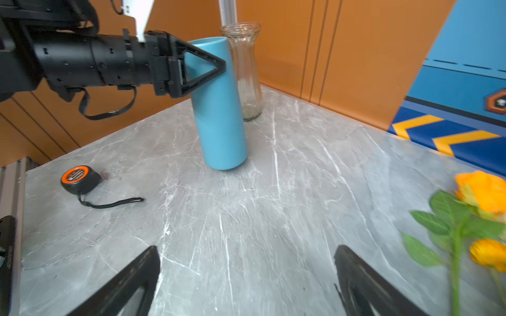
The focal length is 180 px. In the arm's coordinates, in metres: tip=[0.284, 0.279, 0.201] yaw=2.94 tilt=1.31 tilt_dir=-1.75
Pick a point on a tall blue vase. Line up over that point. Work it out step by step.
Tall blue vase: pixel (219, 123)
Where the gripper would land: below the picture
Offset right in the picture ≈ -0.052 m
Offset up in the picture ≈ 0.230 m
Picture right, in the arm's axes = (cos(yaw), sin(yaw)) = (cos(2.94), sin(2.94)) = (-0.980, 0.200)
Picture up, in the arm's axes = (-sin(yaw), cos(yaw)) = (-0.200, -0.980)
Move = offset right * picture right + offset up * picture up = -0.052 * (-0.980, 0.200) + 0.230 * (-0.200, -0.980) = (0.005, -0.236) m
Target = tip + move = (0.284, 0.279) + (0.005, -0.236) = (0.289, 0.043) m
Length of the move = sqrt(0.005^2 + (-0.236)^2) = 0.236 m
Lined up to begin with (within 0.02 m)? 0.236 >= 0.02, so no
